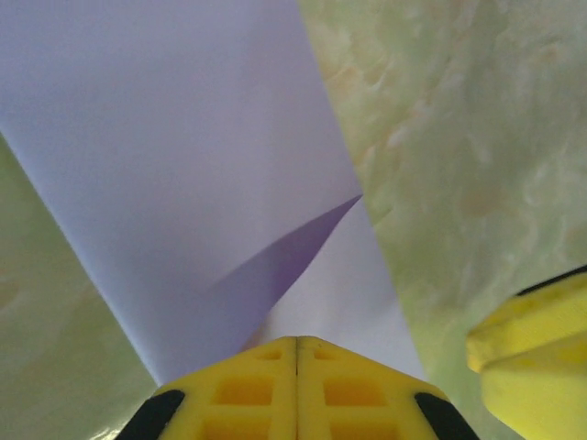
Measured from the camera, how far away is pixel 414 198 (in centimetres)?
16.7

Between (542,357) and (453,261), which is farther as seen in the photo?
(453,261)

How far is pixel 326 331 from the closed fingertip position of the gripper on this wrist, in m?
0.04

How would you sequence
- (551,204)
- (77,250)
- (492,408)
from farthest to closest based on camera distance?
(551,204) → (492,408) → (77,250)

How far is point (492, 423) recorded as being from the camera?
0.694 ft

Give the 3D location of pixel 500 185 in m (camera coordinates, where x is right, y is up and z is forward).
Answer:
(0.124, 0.021, 0.215)

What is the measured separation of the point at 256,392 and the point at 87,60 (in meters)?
0.09

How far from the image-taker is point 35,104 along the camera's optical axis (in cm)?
8.5

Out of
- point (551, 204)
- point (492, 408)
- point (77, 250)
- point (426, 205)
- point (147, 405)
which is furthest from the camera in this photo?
point (551, 204)

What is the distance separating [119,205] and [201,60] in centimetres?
5.0

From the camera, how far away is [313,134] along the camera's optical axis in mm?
132

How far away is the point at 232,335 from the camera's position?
11.4 centimetres

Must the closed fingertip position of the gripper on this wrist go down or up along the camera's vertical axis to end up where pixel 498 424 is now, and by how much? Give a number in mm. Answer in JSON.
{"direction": "down", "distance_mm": 94}

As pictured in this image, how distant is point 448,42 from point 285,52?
0.10 metres

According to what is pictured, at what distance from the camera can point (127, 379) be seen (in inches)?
3.81

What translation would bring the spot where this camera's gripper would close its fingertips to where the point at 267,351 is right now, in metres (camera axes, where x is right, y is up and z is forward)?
(-0.007, 0.000, -0.014)

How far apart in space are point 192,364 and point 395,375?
2.51 inches

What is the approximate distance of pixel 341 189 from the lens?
14.1 centimetres

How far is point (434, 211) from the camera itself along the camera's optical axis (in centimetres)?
17.6

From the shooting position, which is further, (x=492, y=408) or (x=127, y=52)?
(x=492, y=408)

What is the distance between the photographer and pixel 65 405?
0.09 meters

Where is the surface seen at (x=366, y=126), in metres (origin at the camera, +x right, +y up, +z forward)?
(0.030, 0.038, 0.148)

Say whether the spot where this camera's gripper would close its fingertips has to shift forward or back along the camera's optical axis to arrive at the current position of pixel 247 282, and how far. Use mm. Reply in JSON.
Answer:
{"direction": "forward", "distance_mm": 22}

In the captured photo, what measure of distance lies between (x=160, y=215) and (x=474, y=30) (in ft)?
0.65

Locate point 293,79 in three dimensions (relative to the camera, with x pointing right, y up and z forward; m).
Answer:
(0.000, 0.050, 0.127)

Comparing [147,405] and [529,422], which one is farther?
[529,422]

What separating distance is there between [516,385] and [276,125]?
0.367 feet
